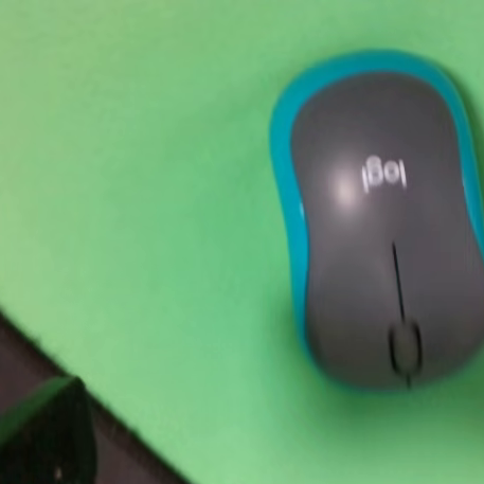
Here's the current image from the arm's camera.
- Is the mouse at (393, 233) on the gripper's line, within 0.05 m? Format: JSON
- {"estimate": true}
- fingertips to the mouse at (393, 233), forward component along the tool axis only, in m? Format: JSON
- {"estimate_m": 0.051}
